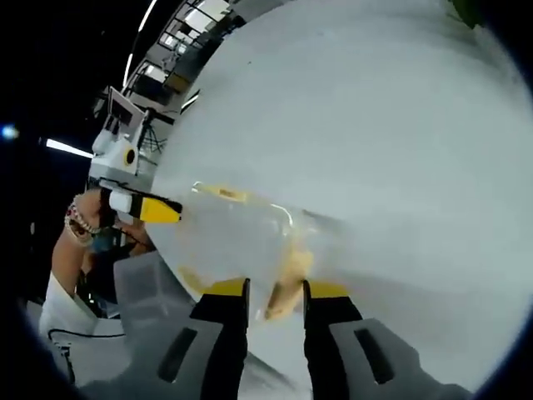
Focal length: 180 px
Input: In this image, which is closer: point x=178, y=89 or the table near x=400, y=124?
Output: table near x=400, y=124
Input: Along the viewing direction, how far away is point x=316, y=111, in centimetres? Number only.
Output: 21.0
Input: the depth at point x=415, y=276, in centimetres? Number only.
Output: 11.0
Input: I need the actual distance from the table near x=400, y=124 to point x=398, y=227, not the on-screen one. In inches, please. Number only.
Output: 4.4
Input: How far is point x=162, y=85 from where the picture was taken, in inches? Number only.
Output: 128.1
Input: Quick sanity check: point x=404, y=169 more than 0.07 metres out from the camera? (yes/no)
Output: Yes
